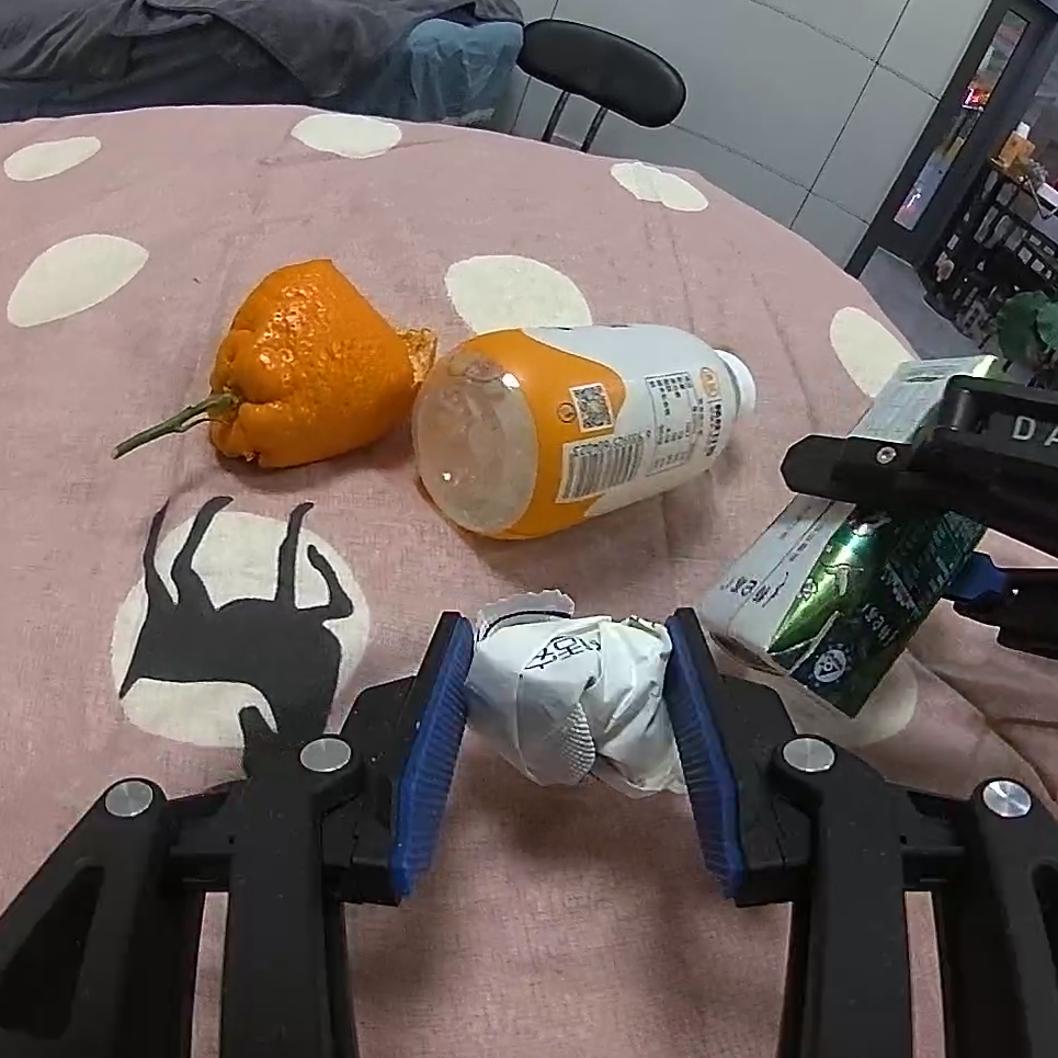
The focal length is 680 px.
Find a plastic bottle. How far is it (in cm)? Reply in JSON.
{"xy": [569, 430], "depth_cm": 17.4}
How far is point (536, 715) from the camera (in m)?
0.113
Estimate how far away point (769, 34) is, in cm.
101.8
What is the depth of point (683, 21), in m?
1.046
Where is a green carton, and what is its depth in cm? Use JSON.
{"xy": [844, 600], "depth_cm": 16.0}
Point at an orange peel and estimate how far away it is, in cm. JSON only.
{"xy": [306, 373], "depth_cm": 17.6}
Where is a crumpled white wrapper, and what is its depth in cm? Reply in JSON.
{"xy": [569, 701], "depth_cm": 11.2}
